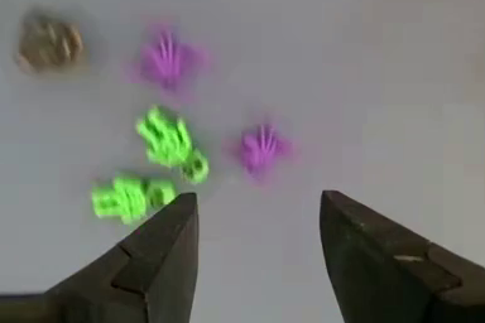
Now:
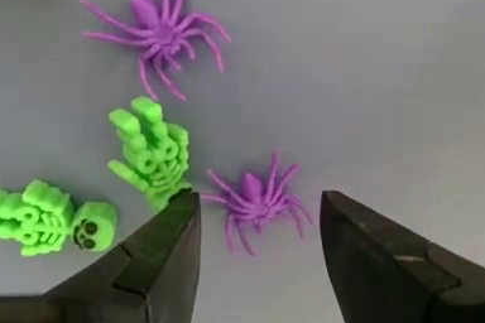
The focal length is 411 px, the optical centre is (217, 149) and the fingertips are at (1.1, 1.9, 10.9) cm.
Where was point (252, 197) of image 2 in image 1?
[252, 149]
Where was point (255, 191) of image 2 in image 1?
[254, 145]
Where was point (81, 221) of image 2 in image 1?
[152, 191]
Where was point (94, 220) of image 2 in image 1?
[159, 189]
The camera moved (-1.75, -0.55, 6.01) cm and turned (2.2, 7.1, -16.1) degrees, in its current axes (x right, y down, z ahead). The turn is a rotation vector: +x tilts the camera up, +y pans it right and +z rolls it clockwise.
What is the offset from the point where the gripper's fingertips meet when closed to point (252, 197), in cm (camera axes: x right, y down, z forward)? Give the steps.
Match in image 1: (252, 149)
Lens distortion: small
Corrected for the turn = (252, 149) rotated by (-2.2, -7.1, 16.1) degrees = (198, 167)
Disparity in x = 198 - 252 = -54 px
Pixels from centre = 198 - 217 = -19 px
Depth = (focal length * move right - pixels from centre * move ahead) / disparity = (411 * (-1.75) - (-19) * 6.01) / (-54) = (-719.25 - (-114.19)) / (-54) = -605.06 / (-54) = 11.2 cm
Right of the camera = (x - centre x) * depth / focal length = (252 - 217) * 11.2 / 411 = 1.0 cm
Down from the camera = (y - centre y) * depth / focal length = (197 - 149) * 11.2 / 411 = 1.3 cm
From the fingertips = (right, down, depth) - fingertips = (1.0, 1.3, 11.2) - (1.1, 1.9, 10.9) = (-0.1, -0.6, 0.3) cm
Between the fingers? yes
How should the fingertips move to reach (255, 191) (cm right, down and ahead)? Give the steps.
Match in image 1: (254, 145)
Lens distortion: small
Corrected for the turn = (254, 145) rotated by (-2.2, -7.1, 16.1) degrees = (201, 164)
Disparity in x = 201 - 255 = -54 px
Pixels from centre = 201 - 217 = -16 px
Depth = (focal length * move right - pixels from centre * move ahead) / disparity = (411 * (-1.75) - (-16) * 6.01) / (-54) = (-719.25 - (-96.16)) / (-54) = -623.09 / (-54) = 11.5 cm
Right of the camera = (x - centre x) * depth / focal length = (255 - 217) * 11.5 / 411 = 1.1 cm
Down from the camera = (y - centre y) * depth / focal length = (191 - 149) * 11.5 / 411 = 1.2 cm
From the fingertips = (right, down, depth) - fingertips = (1.1, 1.2, 11.5) - (1.1, 1.9, 10.9) = (0.0, -0.7, 0.6) cm
Between the fingers? maybe
